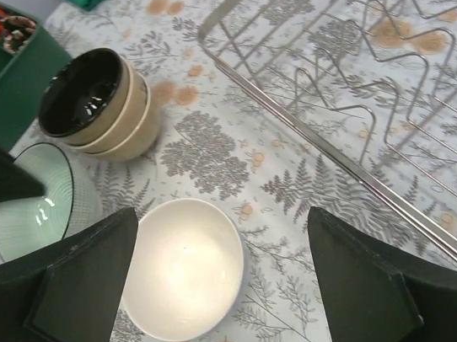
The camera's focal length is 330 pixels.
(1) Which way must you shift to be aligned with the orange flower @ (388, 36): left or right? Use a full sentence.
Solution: From the hand's current position, the orange flower @ (388, 36) is to the right.
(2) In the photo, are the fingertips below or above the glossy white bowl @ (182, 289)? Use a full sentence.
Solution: In the photo, the fingertips are above the glossy white bowl @ (182, 289).
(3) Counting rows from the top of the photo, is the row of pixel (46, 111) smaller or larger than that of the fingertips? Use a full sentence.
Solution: The row number is smaller for pixel (46, 111).
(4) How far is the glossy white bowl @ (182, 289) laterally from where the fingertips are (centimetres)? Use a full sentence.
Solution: Laterally, the glossy white bowl @ (182, 289) lies away from the gripper tips by 4 centimetres to the left.
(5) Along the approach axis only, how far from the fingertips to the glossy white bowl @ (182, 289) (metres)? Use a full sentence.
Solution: The approach-axis offset between the TCP and the glossy white bowl @ (182, 289) is 0.04 metres.
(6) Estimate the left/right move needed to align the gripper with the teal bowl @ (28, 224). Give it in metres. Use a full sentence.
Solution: To line the gripper up with the teal bowl @ (28, 224), it needs to move 0.19 metres to the left.
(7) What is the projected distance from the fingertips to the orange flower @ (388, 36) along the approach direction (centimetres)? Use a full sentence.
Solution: Measured along the approach axis, the fingertips are short of the orange flower @ (388, 36) by 27 centimetres.
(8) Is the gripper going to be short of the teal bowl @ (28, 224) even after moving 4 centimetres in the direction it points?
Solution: yes
